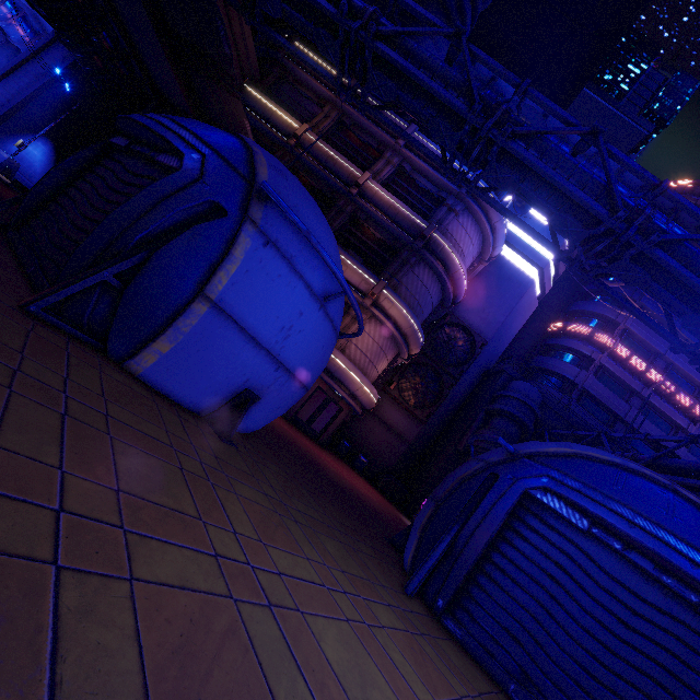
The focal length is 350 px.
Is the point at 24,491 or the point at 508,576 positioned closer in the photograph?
the point at 24,491

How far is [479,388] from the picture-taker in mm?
29188

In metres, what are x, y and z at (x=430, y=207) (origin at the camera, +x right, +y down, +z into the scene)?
(5.11, -9.07, 22.25)

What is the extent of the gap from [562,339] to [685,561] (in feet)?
108

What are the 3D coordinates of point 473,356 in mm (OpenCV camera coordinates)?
(9822, 480, 27938)

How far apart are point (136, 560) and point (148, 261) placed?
14.5 ft

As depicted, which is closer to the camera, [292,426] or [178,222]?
[178,222]

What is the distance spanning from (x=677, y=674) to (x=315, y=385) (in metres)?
16.1

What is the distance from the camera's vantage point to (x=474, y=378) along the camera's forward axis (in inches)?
1178

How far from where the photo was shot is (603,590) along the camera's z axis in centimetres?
614

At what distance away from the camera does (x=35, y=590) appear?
5.51 ft

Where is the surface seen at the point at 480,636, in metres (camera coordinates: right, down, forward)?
(2.37, 5.19, 6.36)

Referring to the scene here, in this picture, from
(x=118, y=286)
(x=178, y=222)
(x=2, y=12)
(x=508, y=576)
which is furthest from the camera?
(x=2, y=12)

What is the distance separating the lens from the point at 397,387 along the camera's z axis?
2720 cm

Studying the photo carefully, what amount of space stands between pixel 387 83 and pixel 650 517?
13.2 m

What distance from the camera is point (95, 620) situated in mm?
1768

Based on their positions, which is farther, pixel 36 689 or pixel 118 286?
pixel 118 286

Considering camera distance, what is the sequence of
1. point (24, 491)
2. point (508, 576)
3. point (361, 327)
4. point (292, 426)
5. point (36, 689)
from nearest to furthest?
point (36, 689) < point (24, 491) < point (508, 576) < point (361, 327) < point (292, 426)

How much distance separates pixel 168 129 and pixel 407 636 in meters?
8.94

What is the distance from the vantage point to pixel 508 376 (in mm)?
26766

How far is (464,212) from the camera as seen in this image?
22062 millimetres

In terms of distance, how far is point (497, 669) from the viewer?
19.8 feet

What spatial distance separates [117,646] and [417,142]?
47.0 feet
